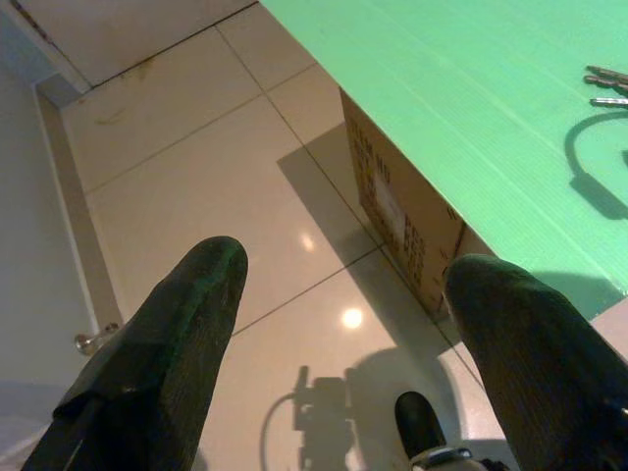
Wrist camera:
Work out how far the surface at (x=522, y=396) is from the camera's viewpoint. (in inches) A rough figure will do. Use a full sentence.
The camera is separated from the surface at (x=522, y=396) by 3in.

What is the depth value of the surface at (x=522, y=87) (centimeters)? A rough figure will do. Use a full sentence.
Relative to the camera, the surface at (x=522, y=87) sits at a depth of 28cm.

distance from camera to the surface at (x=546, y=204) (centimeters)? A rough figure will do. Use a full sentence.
The camera sees the surface at (x=546, y=204) at a depth of 24cm.

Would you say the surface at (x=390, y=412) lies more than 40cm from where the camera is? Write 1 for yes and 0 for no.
1

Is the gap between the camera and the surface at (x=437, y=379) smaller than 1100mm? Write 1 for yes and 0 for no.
1

